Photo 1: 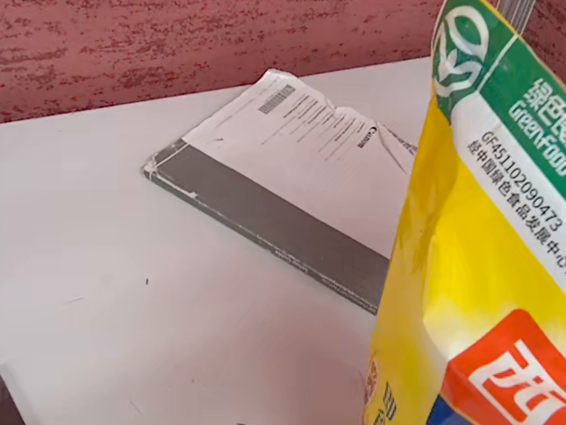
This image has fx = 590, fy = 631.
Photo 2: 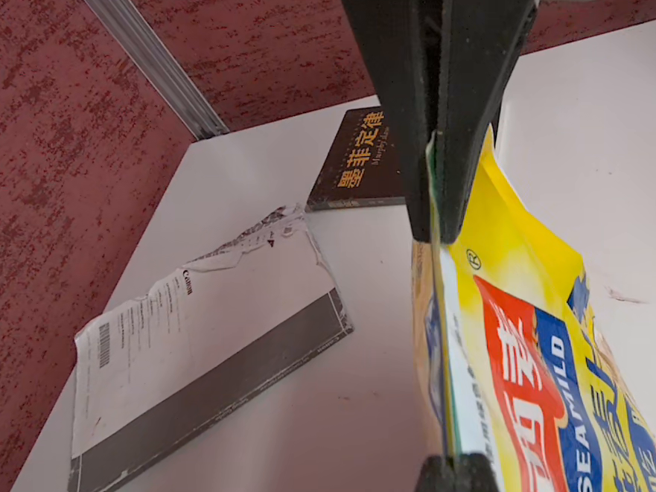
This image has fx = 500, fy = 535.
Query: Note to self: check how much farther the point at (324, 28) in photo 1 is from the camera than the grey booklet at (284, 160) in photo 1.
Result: The range offset of the point at (324, 28) in photo 1 beyond the grey booklet at (284, 160) in photo 1 is 11.7 centimetres.
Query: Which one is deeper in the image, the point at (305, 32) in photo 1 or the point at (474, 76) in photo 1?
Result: Measured from the camera, the farther of the point at (474, 76) in photo 1 and the point at (305, 32) in photo 1 is the point at (305, 32) in photo 1.
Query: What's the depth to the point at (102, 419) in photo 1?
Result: As far as I can tell, the point at (102, 419) in photo 1 is 36.2 centimetres from the camera.
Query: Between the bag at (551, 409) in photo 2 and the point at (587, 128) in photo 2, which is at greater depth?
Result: Of the bag at (551, 409) in photo 2 and the point at (587, 128) in photo 2, the camera is farther from the point at (587, 128) in photo 2.
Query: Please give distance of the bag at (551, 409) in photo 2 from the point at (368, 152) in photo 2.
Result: The actual distance between the bag at (551, 409) in photo 2 and the point at (368, 152) in photo 2 is close to 45.3 centimetres.
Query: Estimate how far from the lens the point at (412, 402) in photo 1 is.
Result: The camera is separated from the point at (412, 402) in photo 1 by 18.4 centimetres.
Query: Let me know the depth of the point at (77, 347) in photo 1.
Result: From the lens, the point at (77, 347) in photo 1 is about 39.2 centimetres away.
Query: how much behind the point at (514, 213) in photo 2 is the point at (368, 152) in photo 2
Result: Relative to the camera, the point at (368, 152) in photo 2 is deeper than the point at (514, 213) in photo 2 by 38.7 centimetres.
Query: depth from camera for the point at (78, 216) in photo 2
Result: Along the camera's viewing axis, the point at (78, 216) in photo 2 is 66.4 centimetres out.
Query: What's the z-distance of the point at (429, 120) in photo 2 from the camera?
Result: From the lens, the point at (429, 120) in photo 2 is about 13.5 centimetres away.
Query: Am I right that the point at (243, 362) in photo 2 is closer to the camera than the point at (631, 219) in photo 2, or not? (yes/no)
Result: no
